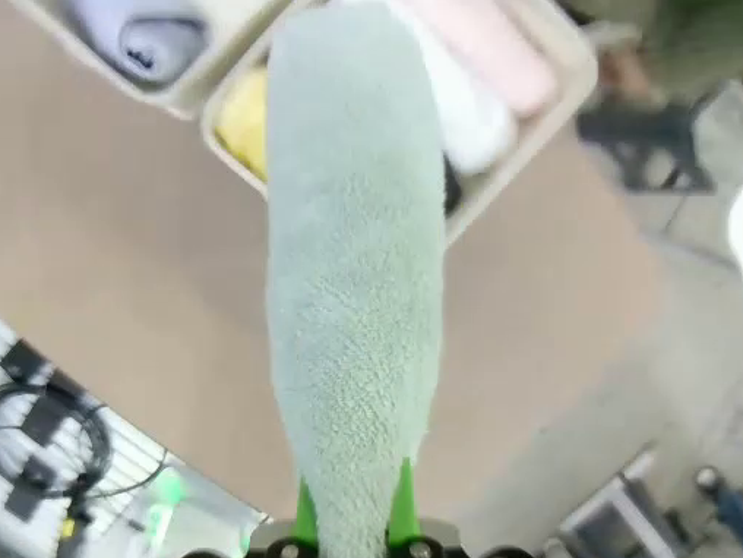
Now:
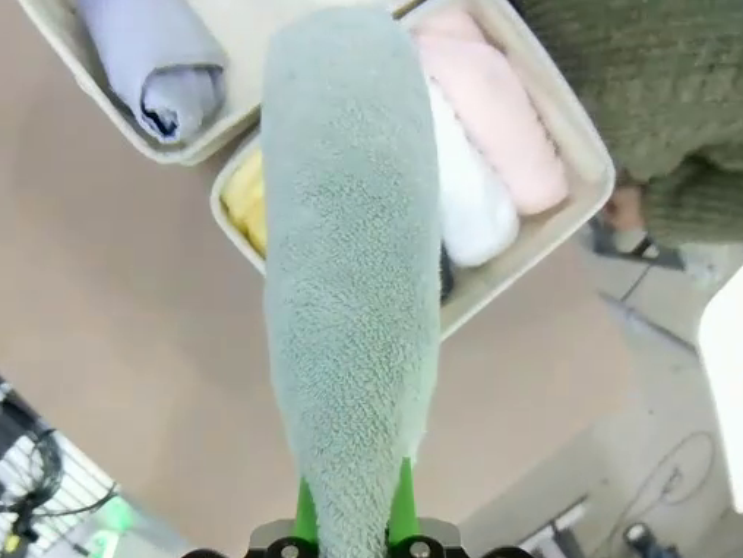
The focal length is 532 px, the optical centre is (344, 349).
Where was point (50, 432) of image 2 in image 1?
[96, 410]
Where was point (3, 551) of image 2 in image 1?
[60, 538]
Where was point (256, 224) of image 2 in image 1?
[254, 154]
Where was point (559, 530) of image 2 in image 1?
[629, 481]
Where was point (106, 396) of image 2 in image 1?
[138, 355]
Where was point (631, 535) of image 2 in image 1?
[700, 479]
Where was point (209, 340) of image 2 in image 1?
[232, 286]
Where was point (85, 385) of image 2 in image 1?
[118, 348]
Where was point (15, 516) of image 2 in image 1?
[68, 500]
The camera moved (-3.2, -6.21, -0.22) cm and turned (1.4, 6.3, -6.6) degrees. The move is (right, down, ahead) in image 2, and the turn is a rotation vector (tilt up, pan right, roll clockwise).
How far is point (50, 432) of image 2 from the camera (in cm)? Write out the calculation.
Same point in image 1: (96, 410)
Lens distortion: too large to triangulate
Estimated depth ≈ 70.6 cm
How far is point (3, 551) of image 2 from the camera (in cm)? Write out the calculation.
Same point in image 1: (60, 538)
Lens distortion: too large to triangulate
Estimated depth ≈ 73.1 cm
